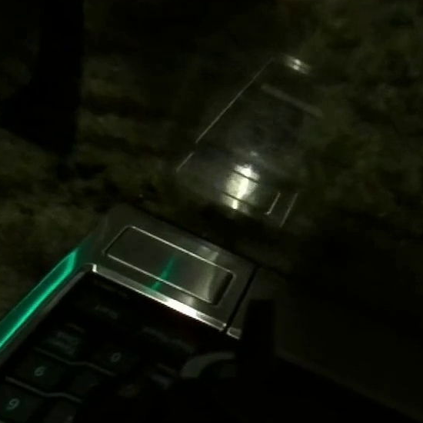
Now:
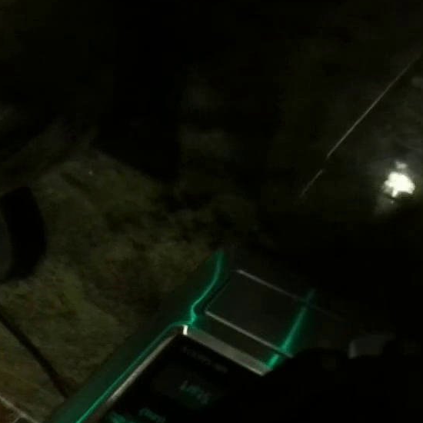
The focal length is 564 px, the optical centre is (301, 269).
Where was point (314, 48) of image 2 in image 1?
[197, 59]
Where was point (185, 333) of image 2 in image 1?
[94, 270]
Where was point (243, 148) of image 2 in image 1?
[134, 130]
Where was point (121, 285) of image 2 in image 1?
[3, 248]
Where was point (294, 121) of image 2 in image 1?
[178, 112]
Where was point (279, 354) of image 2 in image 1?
[168, 288]
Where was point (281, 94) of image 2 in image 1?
[169, 90]
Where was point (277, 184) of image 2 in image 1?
[161, 160]
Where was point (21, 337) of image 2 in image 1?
out of view
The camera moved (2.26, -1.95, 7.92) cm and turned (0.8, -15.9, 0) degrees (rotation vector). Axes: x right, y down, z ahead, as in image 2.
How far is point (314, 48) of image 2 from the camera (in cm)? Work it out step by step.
In image 1: (197, 59)
Lens distortion: small
Without the rotation = (197, 59) rotated by (-0.8, 15.9, 0) degrees = (355, 70)
Parallax in x = 355 - 314 = 41 px
Pixels from centre = 355 - 301 = 54 px
Depth = (focal length × move right - pixels from centre × move ahead) / parallax = (564 × 2.26 - 54 × 7.92) / 41 = (1274.64 - 427.68) / 41 = 846.96 / 41 = 20.7 cm
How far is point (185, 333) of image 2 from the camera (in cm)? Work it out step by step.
In image 1: (94, 270)
Lens distortion: small
Without the rotation = (94, 270) rotated by (-0.8, 15.9, 0) degrees = (259, 278)
Parallax in x = 259 - 185 = 74 px
Pixels from centre = 259 - 301 = -42 px
Depth = (focal length × move right - pixels from centre × move ahead) / parallax = (564 × 2.26 - (-42) × 7.92) / 74 = (1274.64 - (-332.64)) / 74 = 1607.28 / 74 = 21.7 cm
